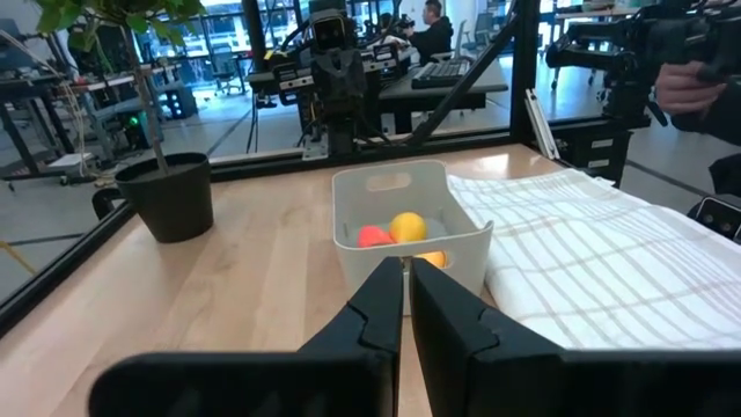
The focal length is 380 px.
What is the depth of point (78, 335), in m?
0.365
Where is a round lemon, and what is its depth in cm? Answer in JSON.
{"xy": [408, 229], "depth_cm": 39.8}
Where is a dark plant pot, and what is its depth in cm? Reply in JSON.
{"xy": [168, 198], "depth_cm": 47.7}
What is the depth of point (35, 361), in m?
0.337
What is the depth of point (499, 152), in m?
0.740
